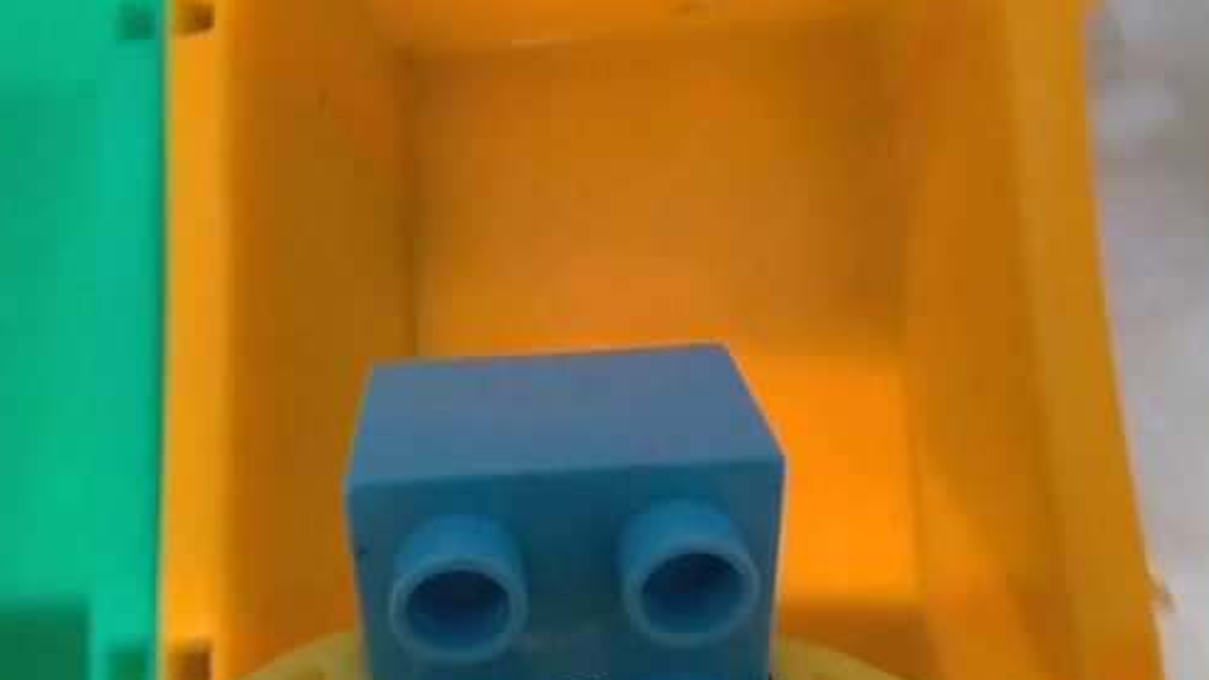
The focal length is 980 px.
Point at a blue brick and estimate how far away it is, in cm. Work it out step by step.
Location: (562, 515)
Opposite edges: (364, 628), (770, 628)
Size in pixels = 770 − 364 = 406 px
True size ≈ 2.9 cm
Depth = focal length × true size / size in pixels = 980 × 2.9 / 406 = 7.0 cm
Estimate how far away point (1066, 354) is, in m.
0.115
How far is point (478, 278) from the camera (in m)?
0.203
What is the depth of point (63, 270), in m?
0.220
